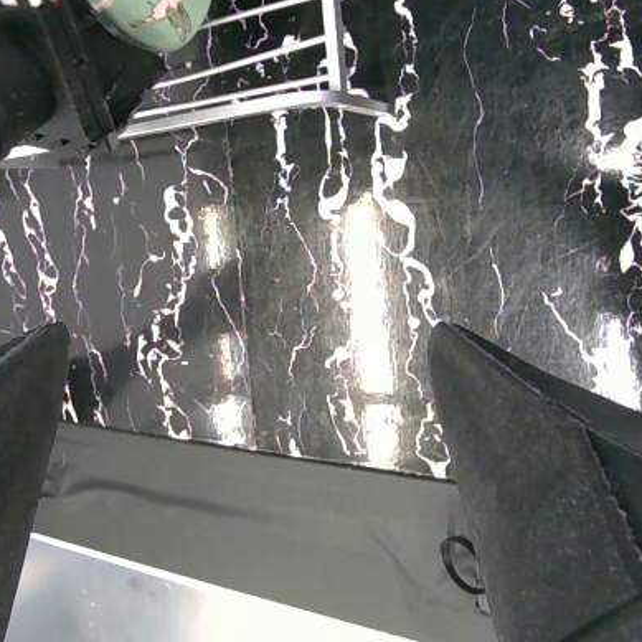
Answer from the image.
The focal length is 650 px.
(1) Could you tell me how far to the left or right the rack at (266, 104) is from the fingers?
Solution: 0.9 centimeters to the right
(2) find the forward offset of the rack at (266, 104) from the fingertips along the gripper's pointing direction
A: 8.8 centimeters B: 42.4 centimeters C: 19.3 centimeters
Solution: C
